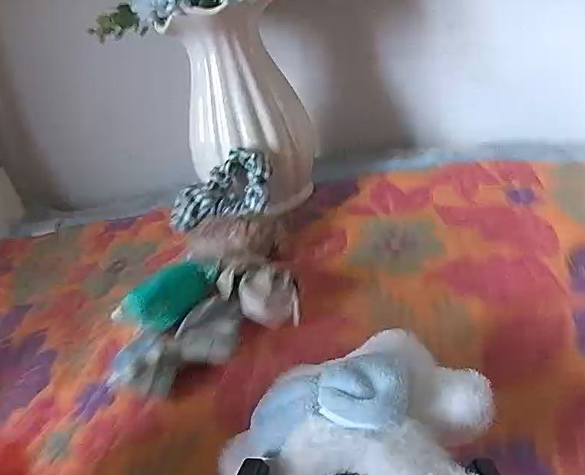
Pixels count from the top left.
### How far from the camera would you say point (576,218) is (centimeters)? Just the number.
24.6

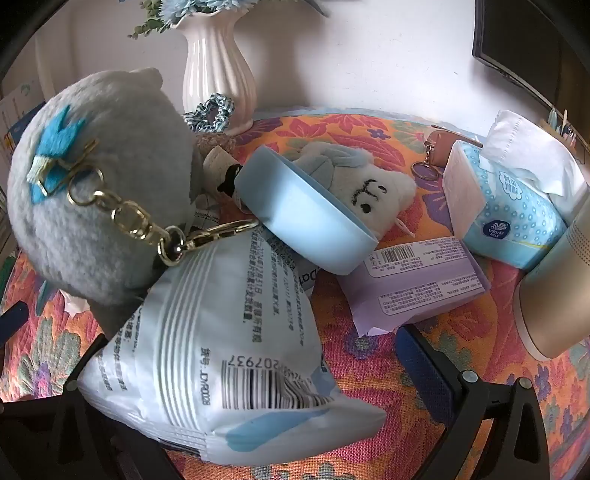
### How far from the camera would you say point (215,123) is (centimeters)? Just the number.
19.4

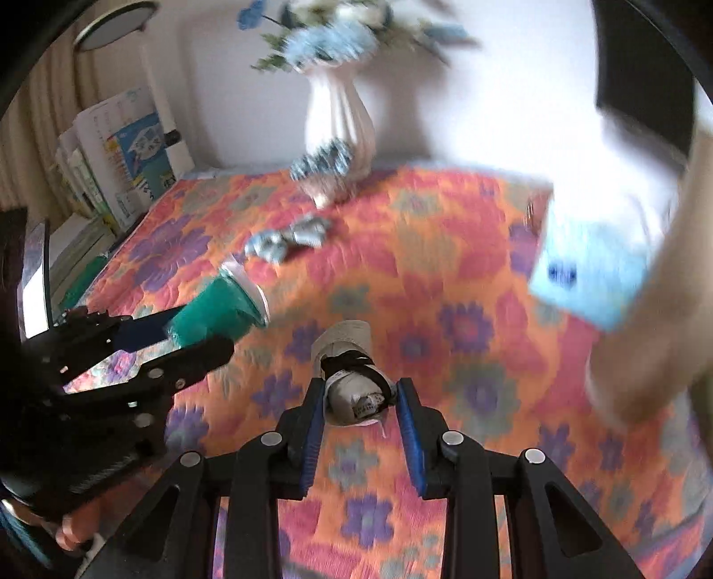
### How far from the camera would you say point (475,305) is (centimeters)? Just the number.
17.5

